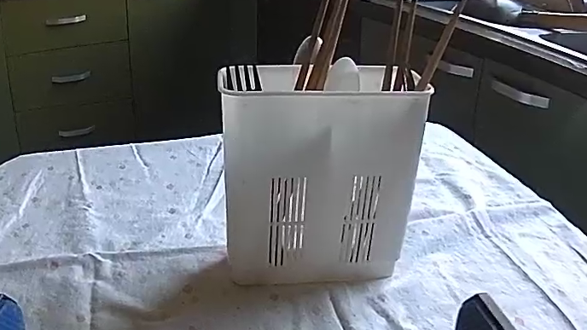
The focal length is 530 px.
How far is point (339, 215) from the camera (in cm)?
37.0
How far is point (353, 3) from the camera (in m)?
1.237
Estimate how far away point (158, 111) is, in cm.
209.9
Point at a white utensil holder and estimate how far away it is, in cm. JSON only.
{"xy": [321, 171], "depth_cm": 35.4}
